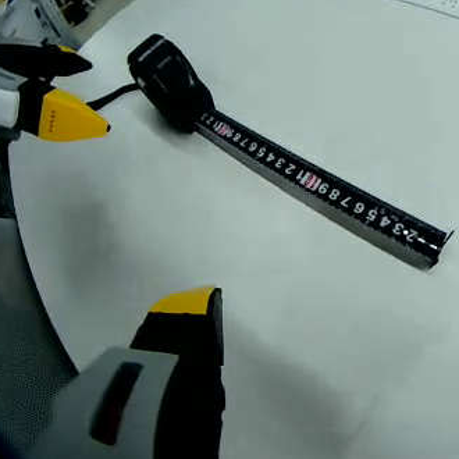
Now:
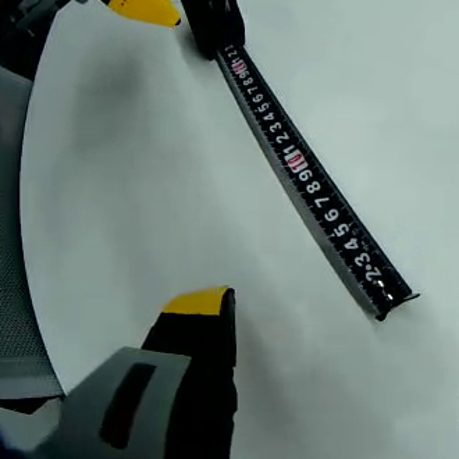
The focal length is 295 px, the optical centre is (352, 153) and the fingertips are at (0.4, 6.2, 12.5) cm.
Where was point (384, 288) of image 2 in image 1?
[425, 242]
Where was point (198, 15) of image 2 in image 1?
[162, 100]
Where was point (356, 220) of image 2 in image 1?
[379, 202]
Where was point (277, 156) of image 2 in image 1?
[294, 184]
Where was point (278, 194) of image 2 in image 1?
[307, 212]
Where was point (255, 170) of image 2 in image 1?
[277, 204]
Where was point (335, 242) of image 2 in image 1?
[373, 225]
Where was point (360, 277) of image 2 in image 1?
[404, 241]
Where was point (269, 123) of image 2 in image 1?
[273, 162]
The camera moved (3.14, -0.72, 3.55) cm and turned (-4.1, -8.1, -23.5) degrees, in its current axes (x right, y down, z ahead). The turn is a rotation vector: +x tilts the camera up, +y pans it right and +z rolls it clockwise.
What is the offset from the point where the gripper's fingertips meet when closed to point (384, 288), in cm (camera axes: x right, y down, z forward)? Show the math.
Match in image 1: (425, 242)
Lens distortion: large, but it has little effect on this depth
Without the rotation = (425, 242) rotated by (4.1, 8.1, 23.5) degrees = (429, 253)
Disparity in x = 429 − 384 = 45 px
Pixels from centre = 429 − 352 = 77 px
Depth = (focal length × move right − pixels from centre × move ahead) ÷ disparity = (295 × 3.14 − 77 × 3.55) ÷ 45 = (926.3 − 273.35) ÷ 45 = 652.95 ÷ 45 = 14.5 cm
Right of the camera ≈ 1.7 cm
Down from the camera ≈ 7.2 cm
From the fingertips = (right, down, depth) − fingertips = (1.7, 7.2, 14.5) − (0.4, 6.2, 12.5) = (1.3, 1.0, 2.0) cm
Between the fingers? no
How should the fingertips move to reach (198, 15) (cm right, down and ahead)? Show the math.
Match in image 1: (162, 100)
Lens distortion: too large to triangulate
Estimated depth ≈ 19.6 cm
Right of the camera ≈ -12.5 cm
Down from the camera ≈ -11.2 cm
From the fingertips = (right, down, depth) − fingertips = (-12.5, -11.2, 19.6) − (0.4, 6.2, 12.5) = (-12.9, -17.4, 7.1) cm
Between the fingers? no
